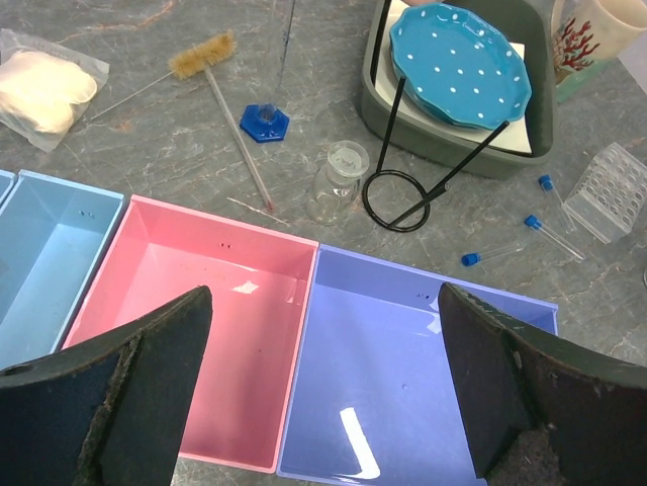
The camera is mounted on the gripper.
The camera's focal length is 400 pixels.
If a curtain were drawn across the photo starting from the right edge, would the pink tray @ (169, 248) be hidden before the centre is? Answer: no
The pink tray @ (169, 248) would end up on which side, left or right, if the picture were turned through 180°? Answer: right
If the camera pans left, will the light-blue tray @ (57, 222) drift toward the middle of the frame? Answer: yes
